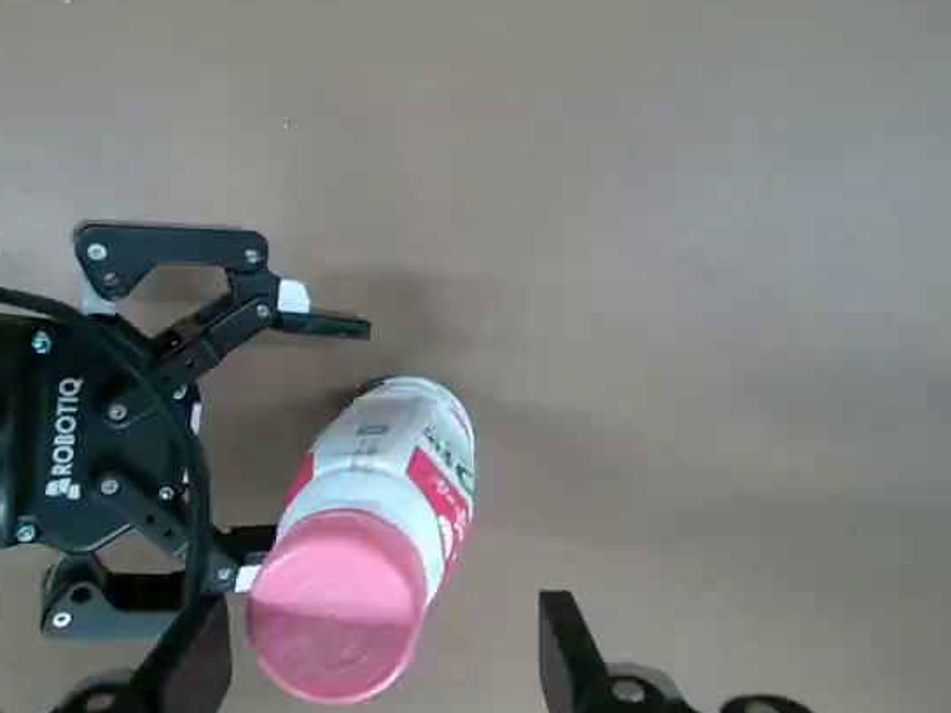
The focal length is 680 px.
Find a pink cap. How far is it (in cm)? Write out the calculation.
Pixel: (340, 591)
Edges: (295, 694), (382, 520)
Span in pixels = √((382 − 295)² + (694 − 520)²) = 195 px
Real span ≈ 4.1 cm
Distance = focal length × real span ÷ span in pixels = 680 × 4.1 ÷ 195 = 14.3 cm
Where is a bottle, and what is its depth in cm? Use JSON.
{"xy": [374, 525], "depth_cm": 15.7}
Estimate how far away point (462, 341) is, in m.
0.339
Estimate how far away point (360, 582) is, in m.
0.145
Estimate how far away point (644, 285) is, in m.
0.331
